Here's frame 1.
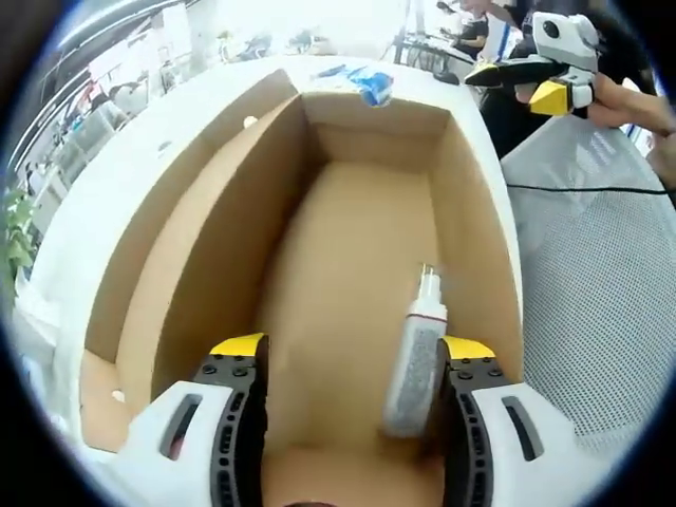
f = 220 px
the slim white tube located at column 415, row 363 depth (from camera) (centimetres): 11.8
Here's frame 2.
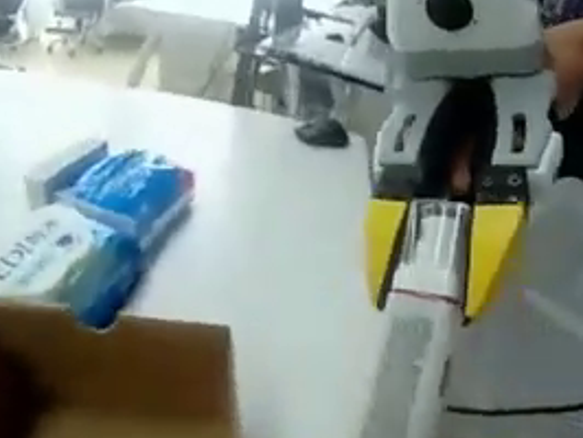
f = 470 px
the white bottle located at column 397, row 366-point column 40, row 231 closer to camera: white bottle located at column 397, row 366
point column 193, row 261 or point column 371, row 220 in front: point column 371, row 220
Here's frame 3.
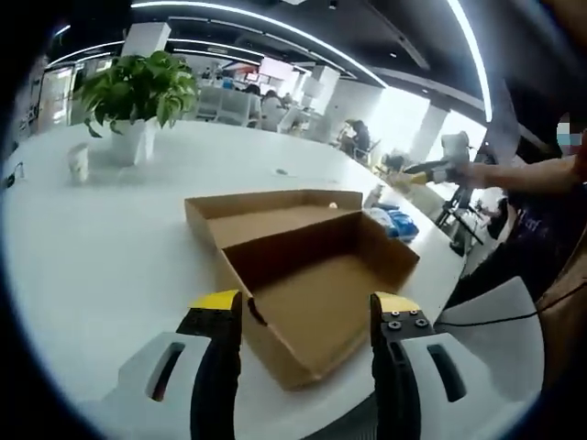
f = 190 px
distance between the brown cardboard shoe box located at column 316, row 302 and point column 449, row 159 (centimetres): 42.6
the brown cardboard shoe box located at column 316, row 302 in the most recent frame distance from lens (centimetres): 26.5
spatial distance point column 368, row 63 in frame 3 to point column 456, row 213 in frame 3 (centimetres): 523.0
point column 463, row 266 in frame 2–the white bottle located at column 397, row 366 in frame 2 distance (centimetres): 4.7
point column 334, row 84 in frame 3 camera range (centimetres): 547.9
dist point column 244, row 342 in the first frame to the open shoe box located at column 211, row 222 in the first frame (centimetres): 6.5
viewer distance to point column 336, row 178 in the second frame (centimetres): 67.8
